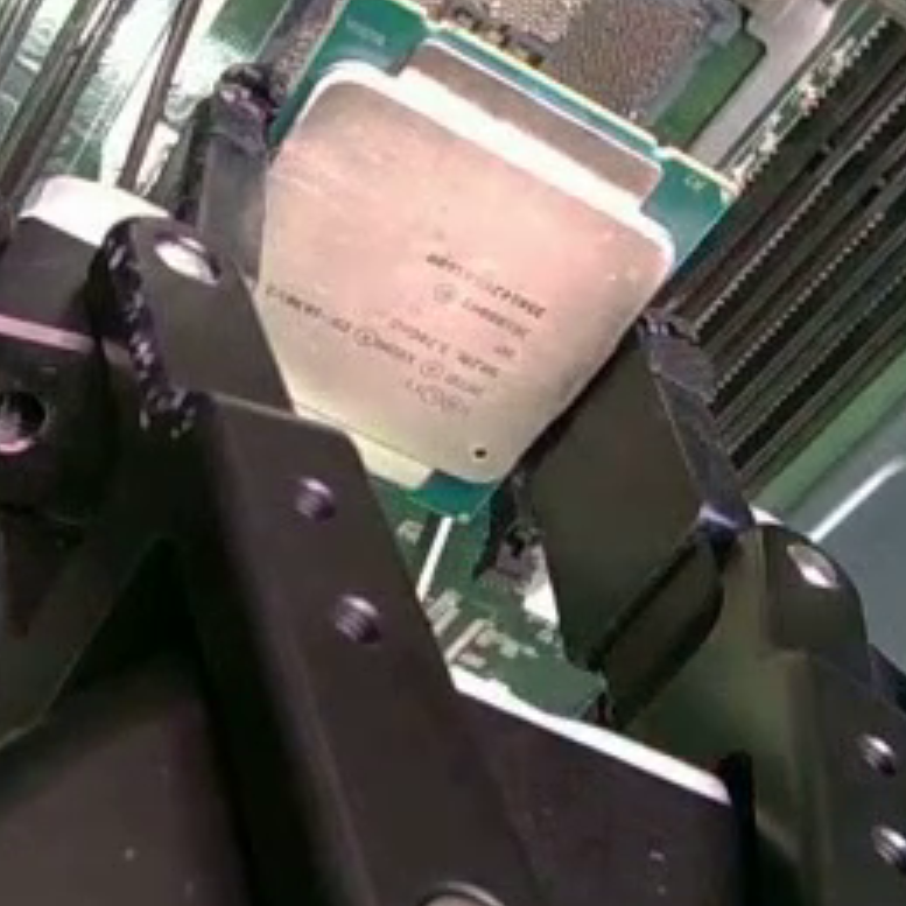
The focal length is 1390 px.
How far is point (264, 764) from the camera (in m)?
0.07
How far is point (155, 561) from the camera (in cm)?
9.1
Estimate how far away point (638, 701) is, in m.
0.12
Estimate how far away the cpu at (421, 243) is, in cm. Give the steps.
Physical size ≈ 4.4 cm
Endpoints: (274, 148), (603, 361)
Size in pixels = sqrt((603 - 274)^2 + (361 - 148)^2) = 392 px
Distance = focal length * physical size / size in pixels = 1390 * 4.4 / 392 = 15.6 cm
